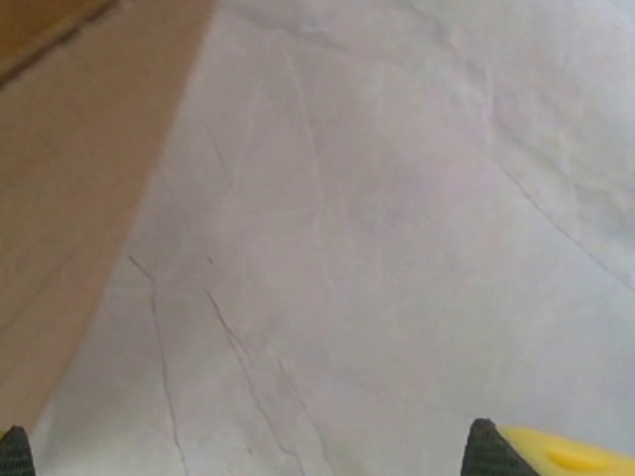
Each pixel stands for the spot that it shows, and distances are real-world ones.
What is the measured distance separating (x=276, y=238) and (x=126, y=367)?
57mm

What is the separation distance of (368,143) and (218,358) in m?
0.08

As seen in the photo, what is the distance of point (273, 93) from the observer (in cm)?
21.4

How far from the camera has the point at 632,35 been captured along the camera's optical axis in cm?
23.3

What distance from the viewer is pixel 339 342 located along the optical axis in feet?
0.65

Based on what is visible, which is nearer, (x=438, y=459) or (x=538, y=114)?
(x=438, y=459)

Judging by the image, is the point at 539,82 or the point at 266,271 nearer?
the point at 266,271

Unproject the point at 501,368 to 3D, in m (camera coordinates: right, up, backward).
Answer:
(0.051, -0.037, -0.201)

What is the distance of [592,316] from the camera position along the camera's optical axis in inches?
8.17

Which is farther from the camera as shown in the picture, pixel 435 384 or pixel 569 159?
pixel 569 159

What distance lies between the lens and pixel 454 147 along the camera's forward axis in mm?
216

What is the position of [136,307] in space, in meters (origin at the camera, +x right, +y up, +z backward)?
(-0.052, -0.020, -0.192)

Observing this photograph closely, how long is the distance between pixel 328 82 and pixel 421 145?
0.115 ft

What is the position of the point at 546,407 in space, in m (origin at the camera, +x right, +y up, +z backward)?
(0.063, -0.047, -0.199)

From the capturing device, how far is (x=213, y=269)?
0.20 m

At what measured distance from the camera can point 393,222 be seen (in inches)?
8.18

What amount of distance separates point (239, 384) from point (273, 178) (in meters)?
0.06

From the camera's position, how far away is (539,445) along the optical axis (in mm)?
86

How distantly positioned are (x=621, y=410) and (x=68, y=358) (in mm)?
152

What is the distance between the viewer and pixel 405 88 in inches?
8.63
